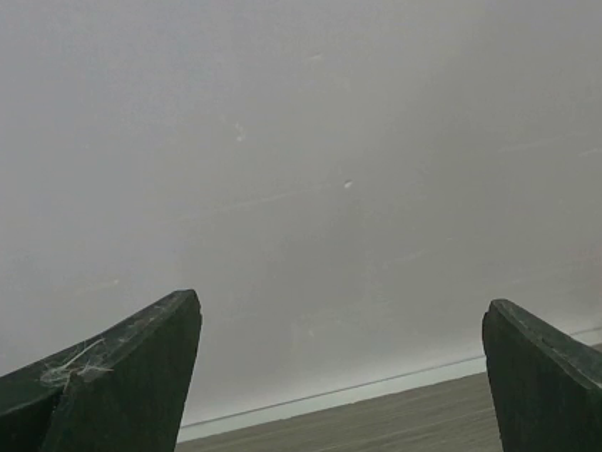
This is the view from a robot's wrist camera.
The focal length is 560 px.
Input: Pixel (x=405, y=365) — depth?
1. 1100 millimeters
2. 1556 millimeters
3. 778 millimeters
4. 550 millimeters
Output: 4
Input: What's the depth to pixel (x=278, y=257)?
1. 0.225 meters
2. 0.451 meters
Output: 2
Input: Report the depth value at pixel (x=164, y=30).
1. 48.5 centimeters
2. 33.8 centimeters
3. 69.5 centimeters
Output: 2
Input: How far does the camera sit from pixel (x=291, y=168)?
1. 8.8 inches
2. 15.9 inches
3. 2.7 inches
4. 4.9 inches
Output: 2
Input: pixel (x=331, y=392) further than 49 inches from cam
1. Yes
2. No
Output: 2
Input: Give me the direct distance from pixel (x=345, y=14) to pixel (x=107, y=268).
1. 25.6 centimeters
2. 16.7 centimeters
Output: 1
